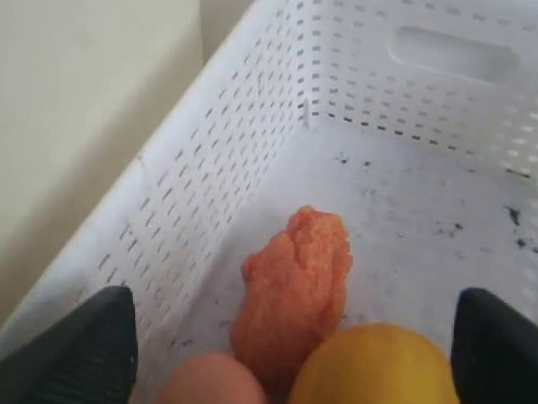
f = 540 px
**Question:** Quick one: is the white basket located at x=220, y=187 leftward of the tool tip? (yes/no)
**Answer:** yes

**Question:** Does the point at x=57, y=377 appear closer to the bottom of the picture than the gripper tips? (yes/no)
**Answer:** yes

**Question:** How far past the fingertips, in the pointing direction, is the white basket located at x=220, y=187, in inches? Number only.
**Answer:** 3.4

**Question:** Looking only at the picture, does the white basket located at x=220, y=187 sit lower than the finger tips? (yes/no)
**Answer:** no

